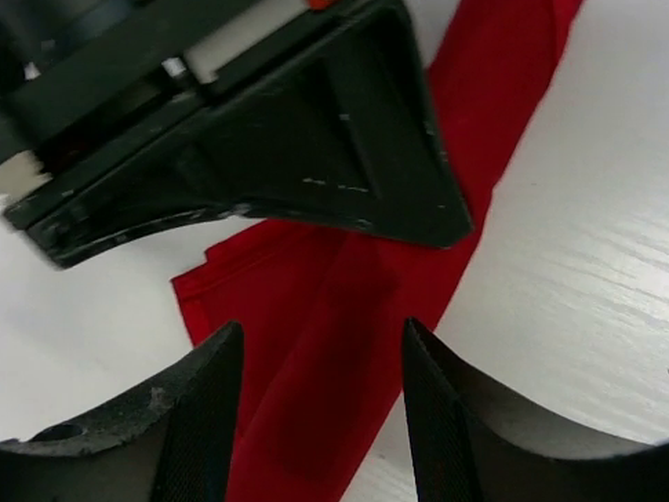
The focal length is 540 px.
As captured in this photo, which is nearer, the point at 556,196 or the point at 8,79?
the point at 8,79

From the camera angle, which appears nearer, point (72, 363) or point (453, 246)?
point (453, 246)

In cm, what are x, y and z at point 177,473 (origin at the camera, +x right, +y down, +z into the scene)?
(-2.5, 3.5, 8.4)

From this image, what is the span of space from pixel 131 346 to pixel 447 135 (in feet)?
0.514

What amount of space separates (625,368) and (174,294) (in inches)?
6.64

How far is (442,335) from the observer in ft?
0.624

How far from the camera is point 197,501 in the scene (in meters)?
0.097

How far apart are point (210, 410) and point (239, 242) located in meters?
0.118

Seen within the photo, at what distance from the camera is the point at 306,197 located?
5.63 inches

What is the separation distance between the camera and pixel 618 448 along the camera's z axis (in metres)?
0.067

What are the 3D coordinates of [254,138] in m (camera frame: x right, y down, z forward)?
(-0.020, -0.027, 0.132)

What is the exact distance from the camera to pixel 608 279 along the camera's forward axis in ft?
0.576

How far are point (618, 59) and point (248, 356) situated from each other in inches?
6.65

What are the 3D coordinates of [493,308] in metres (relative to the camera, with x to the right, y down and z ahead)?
(0.054, 0.020, 0.186)

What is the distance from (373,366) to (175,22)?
0.404 ft

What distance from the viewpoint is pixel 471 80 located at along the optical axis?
0.596ft

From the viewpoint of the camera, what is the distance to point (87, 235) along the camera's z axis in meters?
0.117

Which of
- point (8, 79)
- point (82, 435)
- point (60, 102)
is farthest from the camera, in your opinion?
point (8, 79)

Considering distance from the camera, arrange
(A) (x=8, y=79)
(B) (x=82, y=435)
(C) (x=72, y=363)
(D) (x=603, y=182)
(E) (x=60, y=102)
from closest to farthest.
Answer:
(B) (x=82, y=435) < (E) (x=60, y=102) < (A) (x=8, y=79) < (D) (x=603, y=182) < (C) (x=72, y=363)

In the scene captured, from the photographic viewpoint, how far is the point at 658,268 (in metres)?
0.172

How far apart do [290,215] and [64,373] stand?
163mm

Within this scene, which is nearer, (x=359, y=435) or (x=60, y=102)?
(x=60, y=102)

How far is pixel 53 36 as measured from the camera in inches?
4.41
